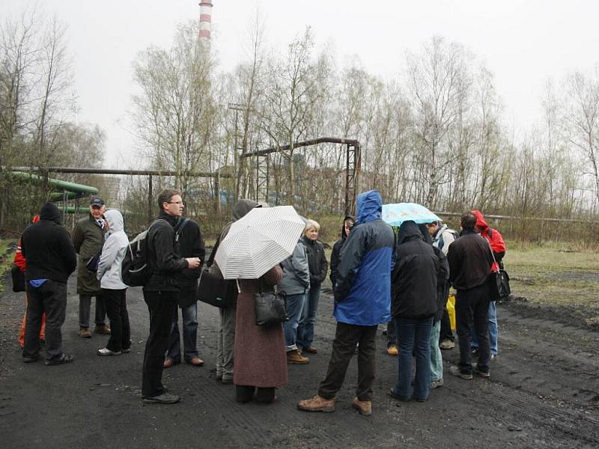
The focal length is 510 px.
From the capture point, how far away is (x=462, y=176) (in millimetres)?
35750

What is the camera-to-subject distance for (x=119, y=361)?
6.29 m

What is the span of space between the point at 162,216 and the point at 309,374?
2.57 m

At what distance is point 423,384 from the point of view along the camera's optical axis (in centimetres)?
508

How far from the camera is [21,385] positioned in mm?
5328

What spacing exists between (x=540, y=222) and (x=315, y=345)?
2335 cm

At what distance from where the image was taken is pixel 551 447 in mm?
4082

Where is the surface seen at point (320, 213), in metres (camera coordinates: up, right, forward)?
(0.59, 1.16, 27.52)

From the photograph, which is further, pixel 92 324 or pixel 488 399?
pixel 92 324

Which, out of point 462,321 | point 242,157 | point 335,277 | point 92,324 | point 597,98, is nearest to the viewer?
point 335,277

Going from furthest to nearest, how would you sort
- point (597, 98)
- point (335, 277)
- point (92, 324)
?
point (597, 98)
point (92, 324)
point (335, 277)

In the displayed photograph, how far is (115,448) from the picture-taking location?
3.88 m

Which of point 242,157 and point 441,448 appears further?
point 242,157

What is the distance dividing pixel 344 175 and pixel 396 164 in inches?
318

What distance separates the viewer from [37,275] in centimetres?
601

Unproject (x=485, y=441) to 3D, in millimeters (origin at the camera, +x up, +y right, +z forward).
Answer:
(-1792, 1533, 4160)

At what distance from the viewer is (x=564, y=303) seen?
10.4 metres

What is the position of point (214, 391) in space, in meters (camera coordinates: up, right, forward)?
(-1.74, -0.88, 5.24)

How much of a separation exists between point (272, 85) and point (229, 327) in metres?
24.5

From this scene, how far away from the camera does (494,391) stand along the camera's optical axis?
5441mm

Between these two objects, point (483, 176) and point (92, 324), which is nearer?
point (92, 324)

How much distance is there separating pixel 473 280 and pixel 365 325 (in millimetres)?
1827

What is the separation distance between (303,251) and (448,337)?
2.59m
